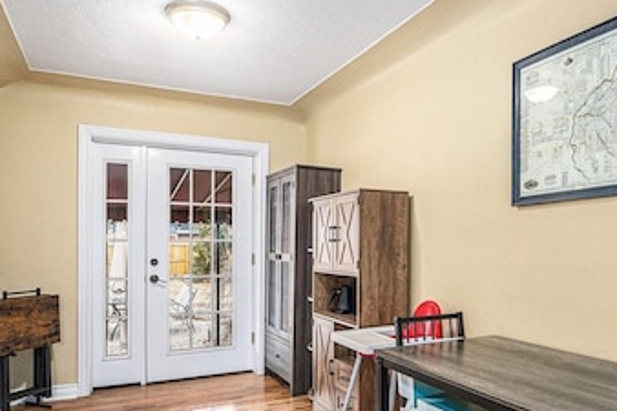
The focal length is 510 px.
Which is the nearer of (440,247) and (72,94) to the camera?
(440,247)

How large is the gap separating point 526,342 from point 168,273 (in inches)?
124

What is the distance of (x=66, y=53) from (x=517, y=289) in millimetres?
3161

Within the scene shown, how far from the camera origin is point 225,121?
4.76 metres

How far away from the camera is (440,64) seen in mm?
3098

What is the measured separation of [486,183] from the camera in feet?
8.81

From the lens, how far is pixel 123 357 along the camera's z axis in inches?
173

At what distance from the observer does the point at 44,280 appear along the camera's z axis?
421 centimetres

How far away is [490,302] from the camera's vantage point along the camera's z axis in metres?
2.59

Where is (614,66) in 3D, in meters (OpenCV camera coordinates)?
(1.24, -0.56, 1.98)

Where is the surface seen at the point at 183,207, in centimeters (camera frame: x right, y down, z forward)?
(-106, 3, 461)

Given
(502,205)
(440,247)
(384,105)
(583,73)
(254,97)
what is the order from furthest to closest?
(254,97), (384,105), (440,247), (502,205), (583,73)

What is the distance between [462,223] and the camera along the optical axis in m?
2.85

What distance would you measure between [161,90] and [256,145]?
0.93 meters

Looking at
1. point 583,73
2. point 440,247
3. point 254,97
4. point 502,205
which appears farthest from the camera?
point 254,97

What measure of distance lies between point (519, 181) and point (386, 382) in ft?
3.80

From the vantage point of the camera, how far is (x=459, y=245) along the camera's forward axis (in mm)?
2859

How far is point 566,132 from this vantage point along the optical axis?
2182 millimetres

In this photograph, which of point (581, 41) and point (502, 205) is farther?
point (502, 205)

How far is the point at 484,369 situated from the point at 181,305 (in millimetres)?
3258

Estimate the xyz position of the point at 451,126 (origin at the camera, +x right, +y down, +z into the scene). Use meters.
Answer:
(0.86, -0.46, 2.99)

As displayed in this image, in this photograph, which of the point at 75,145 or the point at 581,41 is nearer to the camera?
the point at 581,41

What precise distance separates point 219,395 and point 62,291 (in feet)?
4.91
